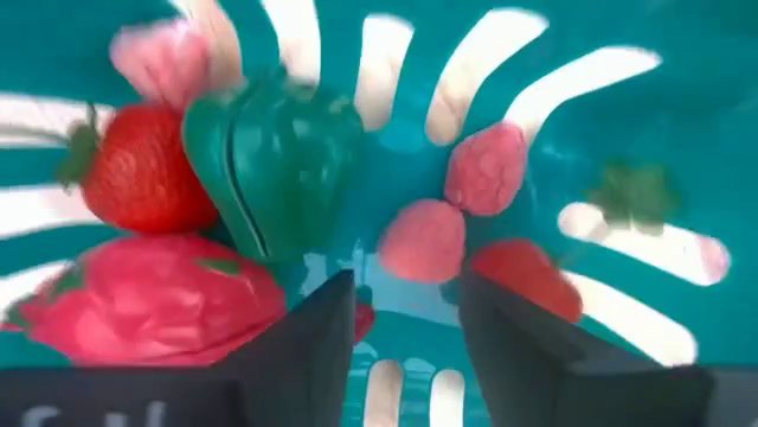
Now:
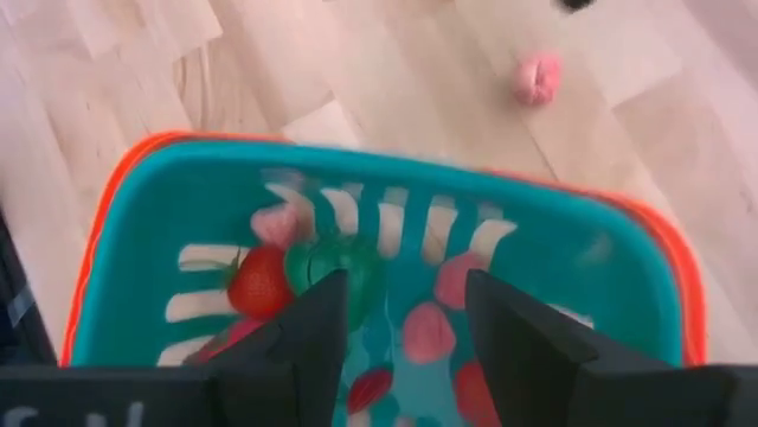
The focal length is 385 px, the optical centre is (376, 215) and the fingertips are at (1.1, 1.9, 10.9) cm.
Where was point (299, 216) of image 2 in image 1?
[207, 43]
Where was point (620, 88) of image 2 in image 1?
out of view
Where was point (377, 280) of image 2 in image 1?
[358, 166]
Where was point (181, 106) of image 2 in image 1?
out of view
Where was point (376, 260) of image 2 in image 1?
[356, 132]
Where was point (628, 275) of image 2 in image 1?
out of view
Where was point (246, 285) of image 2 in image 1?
[115, 177]
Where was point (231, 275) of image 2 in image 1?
[84, 158]
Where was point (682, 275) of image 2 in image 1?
out of view
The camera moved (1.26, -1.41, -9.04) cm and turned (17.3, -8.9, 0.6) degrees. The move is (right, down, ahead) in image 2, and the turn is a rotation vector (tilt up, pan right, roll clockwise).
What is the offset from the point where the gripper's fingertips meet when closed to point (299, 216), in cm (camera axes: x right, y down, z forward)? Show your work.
In image 1: (207, 43)
Lens distortion: small
With the camera's turn undone = (207, 43) rotated by (-17.3, 8.9, -0.6) degrees = (284, 176)
Shift in y = 176 - 216 = -40 px
Pixels from centre = 176 - 215 = -39 px
Depth = (focal length * move down - pixels from centre * move ahead) / shift = (385 * (-1.41) - (-39) * (-9.04)) / (-40) = (-542.85 - 352.56) / (-40) = -895.41 / (-40) = 22.4 cm
Right of the camera = (x - centre x) * depth / focal length = (299 - 376) * 22.4 / 385 = -4.5 cm
Down from the camera = (y - centre y) * depth / focal length = (216 - 215) * 22.4 / 385 = 0.1 cm
Offset = (right, down, depth) - fingertips = (-4.5, 0.1, 22.4) - (1.1, 1.9, 10.9) = (-5.6, -1.8, 11.5) cm
Is that point where the fingertips would close? no
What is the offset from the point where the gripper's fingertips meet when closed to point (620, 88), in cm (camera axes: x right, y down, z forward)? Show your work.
In image 1: out of view, so can't triangulate
Depth ≈ 22.1 cm
Right of the camera ≈ 14.2 cm
Down from the camera ≈ -7.4 cm
Offset = (right, down, depth) - fingertips = (14.2, -7.4, 22.1) - (1.1, 1.9, 10.9) = (13.1, -9.3, 11.2) cm
Is that point where the fingertips would close? no
